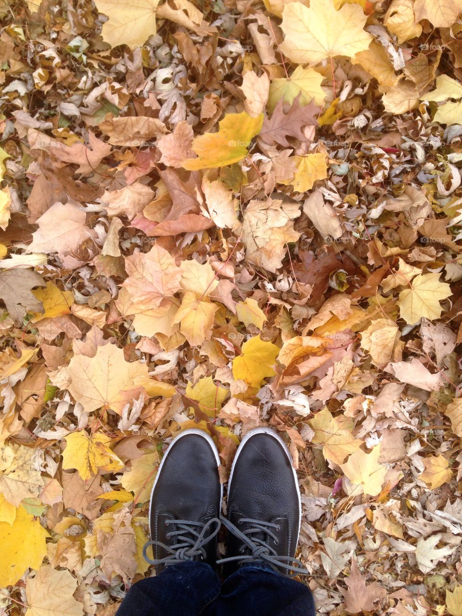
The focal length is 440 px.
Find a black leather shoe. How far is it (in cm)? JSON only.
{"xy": [263, 505], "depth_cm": 66.8}
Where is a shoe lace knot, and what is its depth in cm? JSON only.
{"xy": [261, 547], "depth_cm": 63.1}
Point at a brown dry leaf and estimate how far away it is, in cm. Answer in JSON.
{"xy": [105, 379], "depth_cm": 61.1}
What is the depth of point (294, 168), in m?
0.59
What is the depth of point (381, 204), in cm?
60.3
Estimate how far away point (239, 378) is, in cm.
62.6
